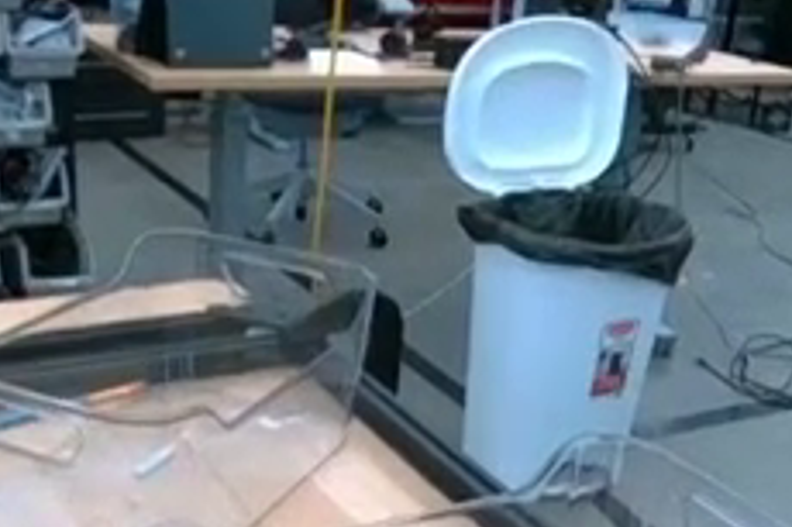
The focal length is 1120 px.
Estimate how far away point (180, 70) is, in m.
2.290
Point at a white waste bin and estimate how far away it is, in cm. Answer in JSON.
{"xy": [576, 249], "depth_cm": 207.7}
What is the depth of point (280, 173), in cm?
332.7
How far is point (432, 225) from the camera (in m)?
3.902
